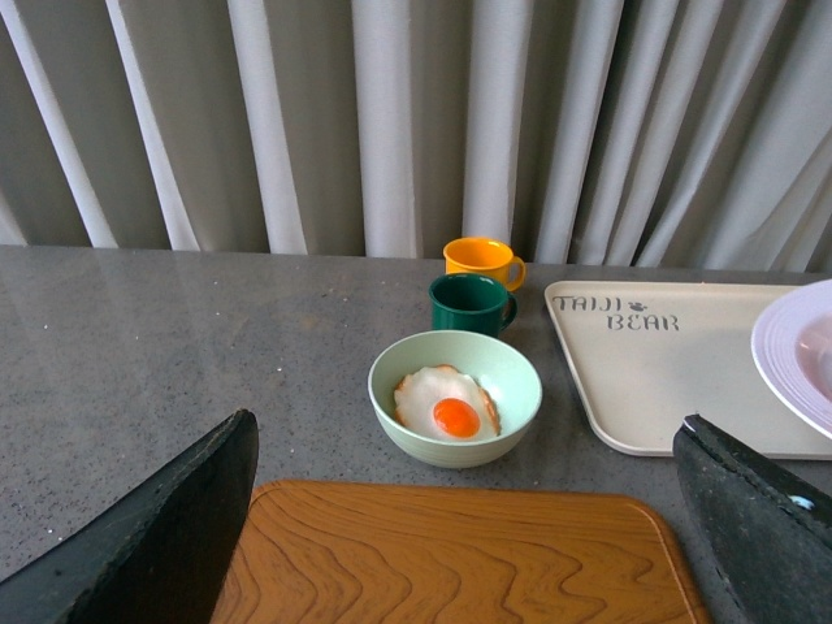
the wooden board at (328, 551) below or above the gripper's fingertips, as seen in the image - Below.
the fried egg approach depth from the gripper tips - 24.8 centimeters.
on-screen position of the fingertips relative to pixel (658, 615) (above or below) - Above.
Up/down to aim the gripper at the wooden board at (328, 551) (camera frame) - Down.
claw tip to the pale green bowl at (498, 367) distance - 34.2 centimeters.
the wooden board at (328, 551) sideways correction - Left: 6.2 centimeters.
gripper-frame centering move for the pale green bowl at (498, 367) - Right: 6.2 centimeters; down: 18.4 centimeters.
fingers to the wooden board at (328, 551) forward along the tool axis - 12.8 centimeters.
